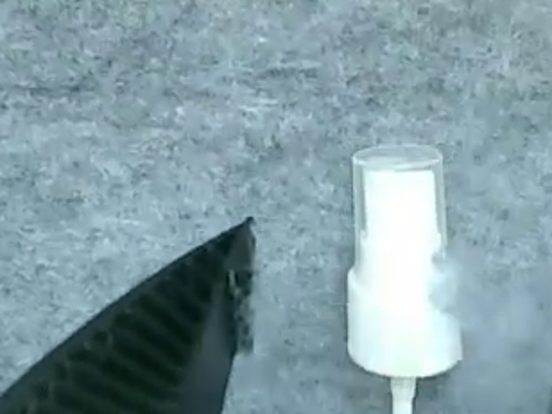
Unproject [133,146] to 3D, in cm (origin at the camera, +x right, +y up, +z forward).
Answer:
(-3.0, 1.3, 17.2)

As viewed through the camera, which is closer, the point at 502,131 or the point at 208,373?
the point at 208,373

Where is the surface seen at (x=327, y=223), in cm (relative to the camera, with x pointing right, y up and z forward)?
(1.1, -0.3, 17.2)

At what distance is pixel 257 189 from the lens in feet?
0.562

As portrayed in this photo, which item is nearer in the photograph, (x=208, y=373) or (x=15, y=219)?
(x=208, y=373)

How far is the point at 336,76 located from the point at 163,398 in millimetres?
82

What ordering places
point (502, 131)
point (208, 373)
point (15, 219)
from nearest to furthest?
point (208, 373), point (502, 131), point (15, 219)

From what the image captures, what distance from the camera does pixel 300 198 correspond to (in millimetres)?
171

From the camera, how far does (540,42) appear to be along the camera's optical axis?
6.06 inches

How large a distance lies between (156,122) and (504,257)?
0.078m

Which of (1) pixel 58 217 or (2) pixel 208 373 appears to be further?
(1) pixel 58 217

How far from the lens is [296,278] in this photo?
177mm

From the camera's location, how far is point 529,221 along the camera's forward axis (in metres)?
0.166

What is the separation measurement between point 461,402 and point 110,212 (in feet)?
0.286

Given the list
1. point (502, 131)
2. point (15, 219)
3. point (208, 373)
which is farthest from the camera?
point (15, 219)

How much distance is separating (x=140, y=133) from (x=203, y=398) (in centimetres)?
7.4

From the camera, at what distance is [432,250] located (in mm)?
156

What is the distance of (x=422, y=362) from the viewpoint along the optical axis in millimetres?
157

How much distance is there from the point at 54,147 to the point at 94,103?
1.4 cm

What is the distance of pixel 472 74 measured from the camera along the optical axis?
15.7 centimetres

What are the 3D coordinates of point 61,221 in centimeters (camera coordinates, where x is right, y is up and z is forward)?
(-4.7, -0.3, 18.0)

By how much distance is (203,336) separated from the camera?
0.370 ft

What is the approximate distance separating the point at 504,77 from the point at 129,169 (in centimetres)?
8.0
